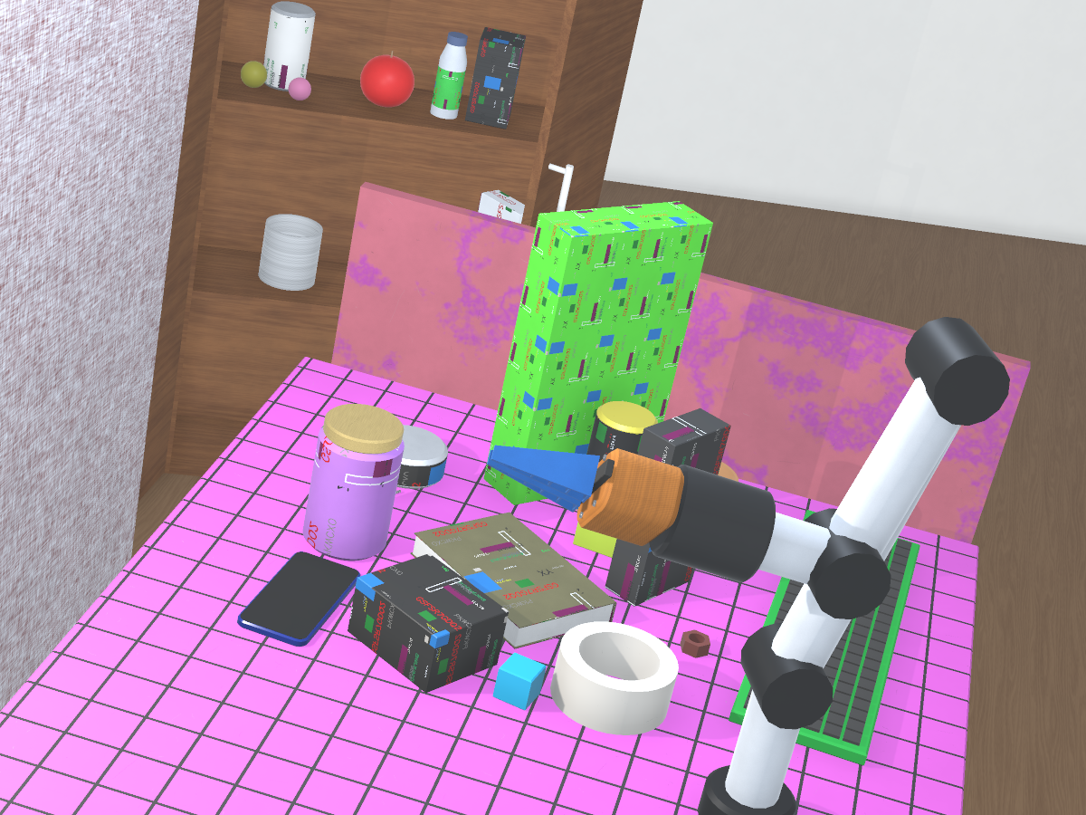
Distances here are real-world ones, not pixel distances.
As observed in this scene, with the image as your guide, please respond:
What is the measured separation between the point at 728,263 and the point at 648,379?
241.2cm

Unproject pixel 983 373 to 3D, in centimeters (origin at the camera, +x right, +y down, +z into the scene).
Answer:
(33.2, -2.6, 152.9)

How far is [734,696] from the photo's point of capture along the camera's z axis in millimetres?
1917

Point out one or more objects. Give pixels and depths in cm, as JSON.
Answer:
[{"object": "phone", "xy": [299, 599], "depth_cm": 190.5}, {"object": "block", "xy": [519, 681], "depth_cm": 182.0}]

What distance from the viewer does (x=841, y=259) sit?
4731 mm

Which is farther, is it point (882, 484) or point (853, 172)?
point (853, 172)

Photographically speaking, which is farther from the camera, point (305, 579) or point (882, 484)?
point (305, 579)

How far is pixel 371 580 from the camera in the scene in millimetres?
1858

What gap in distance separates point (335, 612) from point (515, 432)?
328 millimetres

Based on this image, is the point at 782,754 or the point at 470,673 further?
the point at 470,673

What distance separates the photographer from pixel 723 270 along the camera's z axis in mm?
4525

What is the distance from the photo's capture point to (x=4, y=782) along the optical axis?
1605 mm

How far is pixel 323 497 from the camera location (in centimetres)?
196.8

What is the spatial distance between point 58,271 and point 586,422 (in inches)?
22.47

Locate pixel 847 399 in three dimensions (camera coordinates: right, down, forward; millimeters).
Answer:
(366, -9, 2433)

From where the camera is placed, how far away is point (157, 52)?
2.16m

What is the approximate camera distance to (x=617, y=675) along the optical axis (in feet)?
6.25

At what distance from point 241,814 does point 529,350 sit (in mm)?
652
